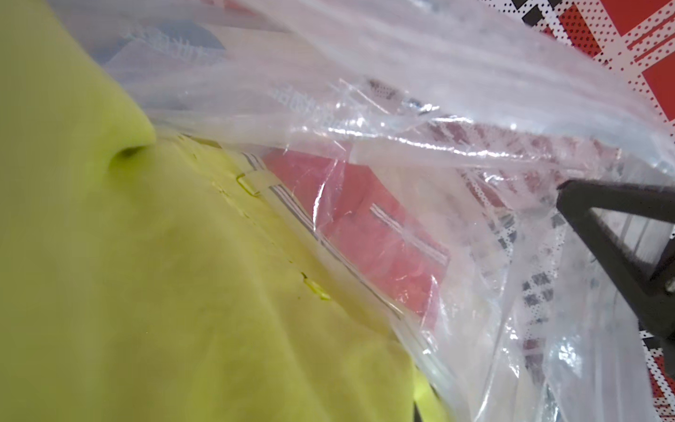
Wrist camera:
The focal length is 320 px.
The camera sees the surface at [655, 211] at a depth of 132 mm.
The surface at [667, 47] lies at roughly 339 mm from the camera.
The surface at [667, 47] and the surface at [638, 202] are 363 mm apart.
The camera sees the surface at [674, 198] at a depth of 132 mm.
The camera sees the surface at [638, 202] at a depth of 137 mm.
Measured in 3D, the distance from the surface at [655, 211] to the surface at [674, 198] is 12 mm.
